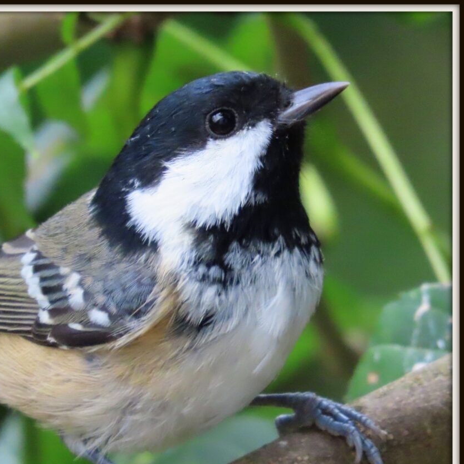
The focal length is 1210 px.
[INFO] foreground pick, the bird vs the stem at [376, 146]: The bird.
